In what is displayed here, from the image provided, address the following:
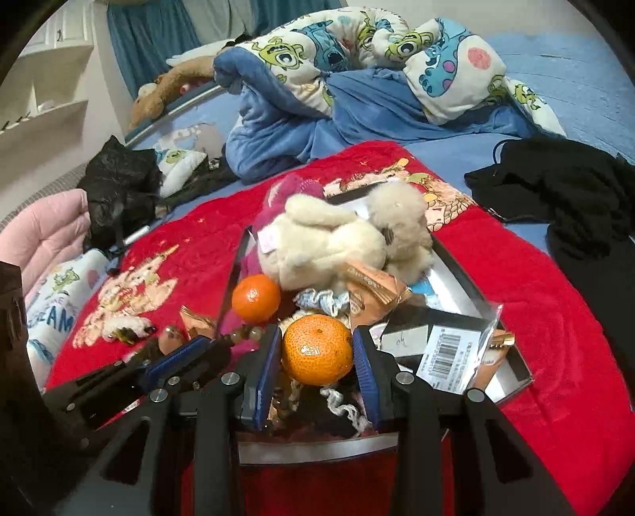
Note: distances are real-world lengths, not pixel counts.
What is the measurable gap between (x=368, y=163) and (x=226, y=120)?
37.23 inches

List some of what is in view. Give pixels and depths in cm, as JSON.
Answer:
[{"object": "cream plush", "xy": [322, 242], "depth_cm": 18.3}, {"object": "orange tangerine", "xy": [318, 349], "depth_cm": 10.7}, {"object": "barcoded bag", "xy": [449, 353], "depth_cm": 10.6}]

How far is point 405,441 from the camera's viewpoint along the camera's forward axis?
5.1 cm

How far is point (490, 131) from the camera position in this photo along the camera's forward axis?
524 millimetres

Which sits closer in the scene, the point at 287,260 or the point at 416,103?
the point at 287,260

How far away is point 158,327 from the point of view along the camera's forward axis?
30.2 centimetres

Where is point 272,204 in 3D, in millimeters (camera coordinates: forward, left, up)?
(273, 50, 75)

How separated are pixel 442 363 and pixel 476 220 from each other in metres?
0.217

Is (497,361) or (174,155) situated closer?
(497,361)

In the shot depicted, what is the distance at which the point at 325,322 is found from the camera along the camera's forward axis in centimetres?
12.1

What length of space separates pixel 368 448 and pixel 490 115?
888 millimetres

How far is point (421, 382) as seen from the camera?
0.073 m

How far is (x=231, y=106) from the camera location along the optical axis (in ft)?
3.256

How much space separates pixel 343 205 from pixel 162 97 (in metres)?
1.308

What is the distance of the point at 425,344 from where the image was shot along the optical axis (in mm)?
119

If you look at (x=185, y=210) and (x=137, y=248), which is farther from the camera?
(x=185, y=210)

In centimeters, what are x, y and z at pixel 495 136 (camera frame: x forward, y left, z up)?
(49.6, -53.3, 39.4)

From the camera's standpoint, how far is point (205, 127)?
1052 millimetres
